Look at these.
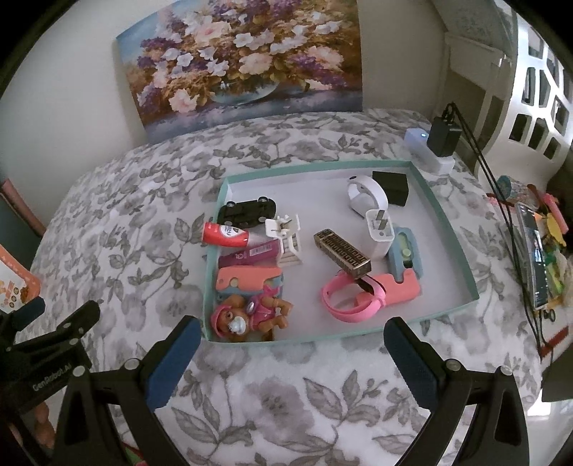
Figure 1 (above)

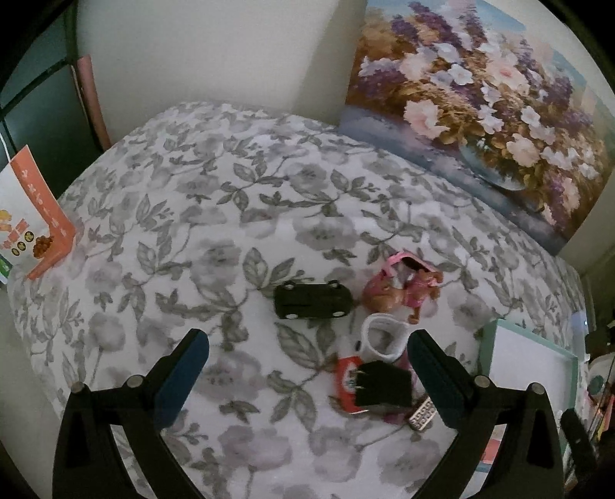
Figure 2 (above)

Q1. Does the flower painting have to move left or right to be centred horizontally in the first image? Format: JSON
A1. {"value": "right"}

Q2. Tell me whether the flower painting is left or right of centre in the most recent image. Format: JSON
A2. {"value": "right"}

